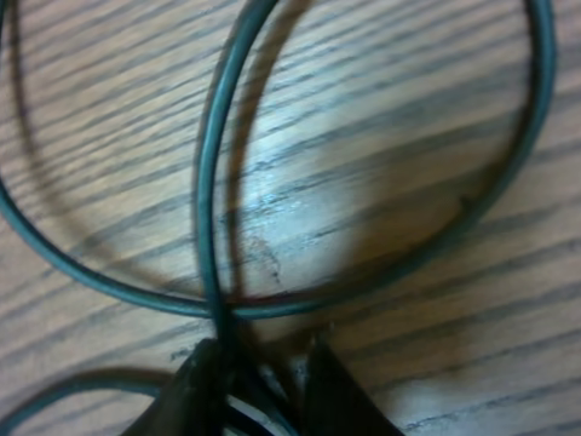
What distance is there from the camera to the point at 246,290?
0.10 metres

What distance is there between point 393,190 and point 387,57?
3.0 centimetres

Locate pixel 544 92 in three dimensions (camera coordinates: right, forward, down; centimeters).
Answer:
(5.2, 8.3, -2.6)

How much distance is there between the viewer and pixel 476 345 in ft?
0.30

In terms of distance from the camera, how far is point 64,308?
106 mm

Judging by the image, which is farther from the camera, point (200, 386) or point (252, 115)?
point (252, 115)

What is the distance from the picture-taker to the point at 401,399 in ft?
0.31

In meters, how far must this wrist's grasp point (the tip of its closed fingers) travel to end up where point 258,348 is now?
0.006

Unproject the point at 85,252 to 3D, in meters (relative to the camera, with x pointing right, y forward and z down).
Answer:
(-0.056, 0.103, 0.009)

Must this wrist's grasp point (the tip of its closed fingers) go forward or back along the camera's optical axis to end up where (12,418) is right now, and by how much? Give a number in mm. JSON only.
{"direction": "forward", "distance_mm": 18}

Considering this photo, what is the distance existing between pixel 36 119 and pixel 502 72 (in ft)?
0.38

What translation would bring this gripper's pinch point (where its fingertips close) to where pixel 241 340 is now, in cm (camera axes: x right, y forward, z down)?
(-0.8, 0.4, -0.3)

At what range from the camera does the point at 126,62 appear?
0.316 feet

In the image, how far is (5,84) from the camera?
0.10m

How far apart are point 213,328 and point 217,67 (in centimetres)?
6.5

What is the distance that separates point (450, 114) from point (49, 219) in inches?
4.14

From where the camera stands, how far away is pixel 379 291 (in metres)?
0.09

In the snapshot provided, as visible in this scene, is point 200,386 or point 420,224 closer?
point 200,386

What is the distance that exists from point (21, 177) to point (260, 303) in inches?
2.92

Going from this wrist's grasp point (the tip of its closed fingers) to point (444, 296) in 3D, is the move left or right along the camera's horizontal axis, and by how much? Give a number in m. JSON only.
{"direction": "right", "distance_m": 0.040}

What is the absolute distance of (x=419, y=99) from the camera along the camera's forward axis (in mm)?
88

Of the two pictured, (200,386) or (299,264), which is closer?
(200,386)

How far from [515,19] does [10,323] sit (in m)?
0.15

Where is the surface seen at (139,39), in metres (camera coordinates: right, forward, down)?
(-0.037, 0.095, -0.044)

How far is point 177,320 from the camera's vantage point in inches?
4.00
